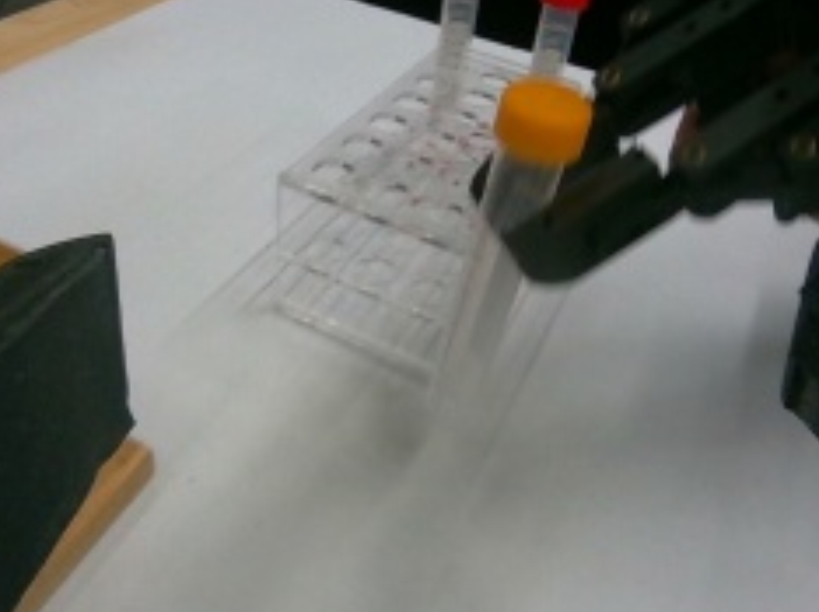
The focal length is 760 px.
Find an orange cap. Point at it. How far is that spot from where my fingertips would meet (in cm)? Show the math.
Where the fingertips would meet: pixel (449, 296), depth ~ 11.4 cm
Orange cap: pixel (540, 124), depth ~ 17.2 cm
Ahead = object depth - fingertip depth = 17.2 - 11.4 = 5.8 cm
Right of the fingertips ~ 2.6 cm
Down from the fingertips ~ -3.5 cm
Straight-line distance = sqrt(ahead**2 + right**2 + down**2) = sqrt(5.8**2 + 2.6**2 + (-3.5)**2) = 7.3 cm
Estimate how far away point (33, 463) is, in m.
0.075
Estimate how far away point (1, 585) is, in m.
0.070
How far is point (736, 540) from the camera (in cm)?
26.9
